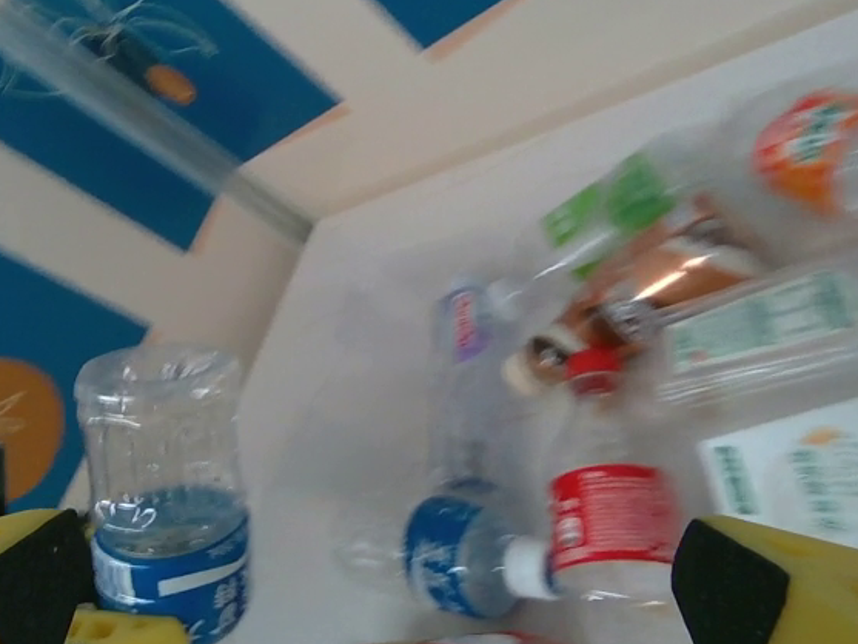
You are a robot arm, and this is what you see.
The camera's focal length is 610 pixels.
1. Hey, is the orange label at (800, 148) at most 130 millimetres away from the gripper's fingertips if you measure in a straight line?
Options: No | Yes
No
2. In terms of the image's left and right, which way does the orange label at (800, 148) go to reach the red label at (612, 509)?
Options: left | right
left
3. Toward the orange label at (800, 148) in the image: is the red label at (612, 509) moved up or down?
Options: down | up
up
